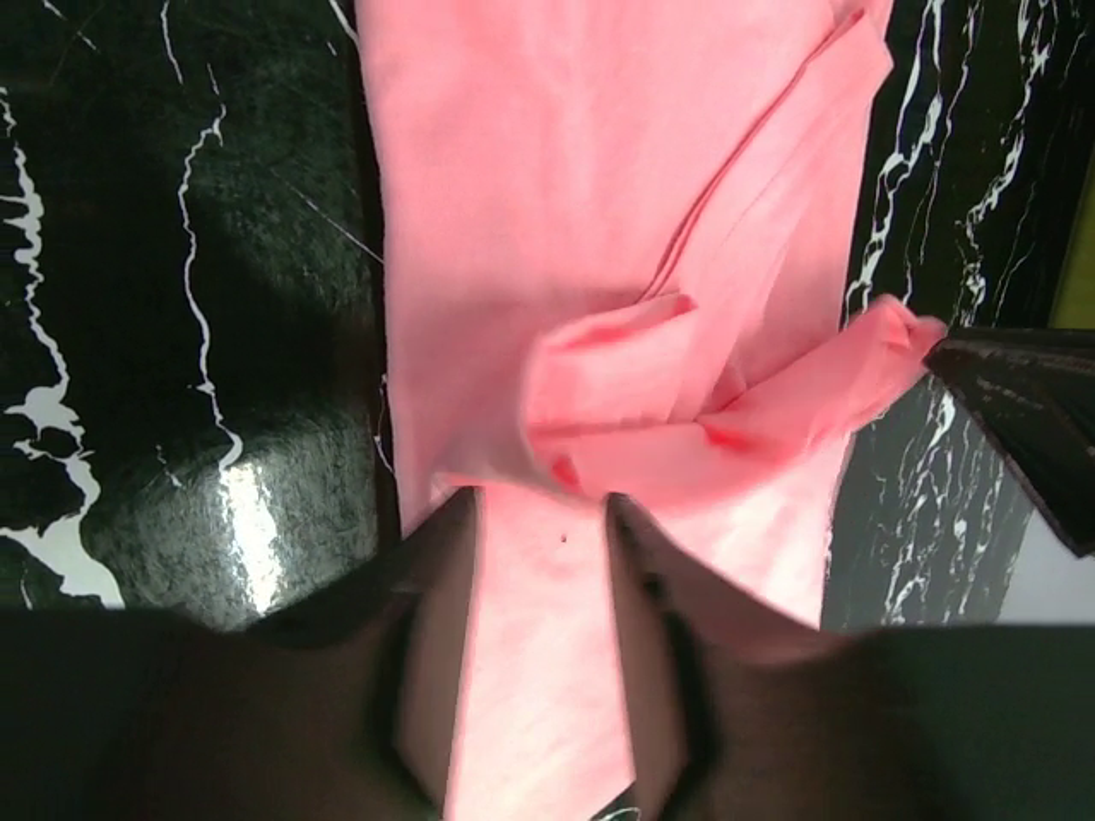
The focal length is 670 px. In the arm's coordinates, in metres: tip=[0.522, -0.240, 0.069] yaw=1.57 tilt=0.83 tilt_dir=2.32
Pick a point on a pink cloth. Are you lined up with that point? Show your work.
Pink cloth: pixel (582, 206)
Spot straight below the gripper: (440, 443)
Error right in the picture ≈ 0.048 m
Error up in the picture ≈ 0.062 m
Picture right, in the arm's axes = (cos(yaw), sin(yaw)) = (cos(1.57), sin(1.57)) = (0.001, 1.000)
Picture up, in the arm's axes = (-sin(yaw), cos(yaw)) = (-1.000, 0.001)
Move = error right · picture right + error up · picture up = 0.048 · (0.001, 1.000) + 0.062 · (-1.000, 0.001) = (-0.062, 0.048) m
Target = tip + move = (0.522, -0.240) + (-0.062, 0.048) = (0.460, -0.192) m
Length of the move = √((-0.062)² + 0.048²) = 0.078 m
Lined up (within 0.02 m)? 0.078 ≥ 0.02, so no
